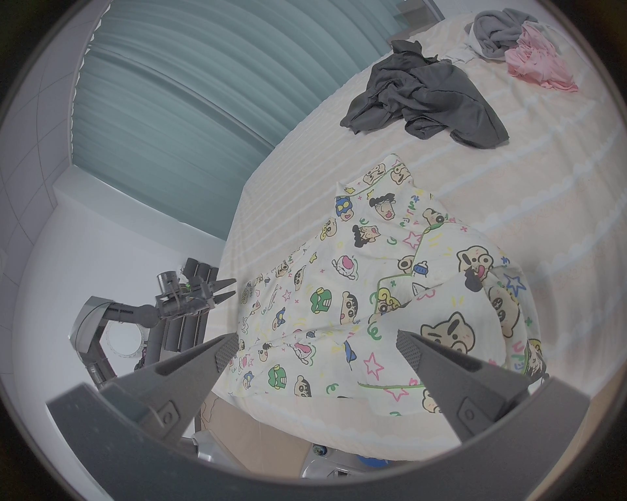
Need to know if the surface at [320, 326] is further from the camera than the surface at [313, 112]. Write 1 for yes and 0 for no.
0
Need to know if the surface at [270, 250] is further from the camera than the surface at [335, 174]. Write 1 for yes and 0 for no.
1
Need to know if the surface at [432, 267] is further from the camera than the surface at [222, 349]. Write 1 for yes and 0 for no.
1
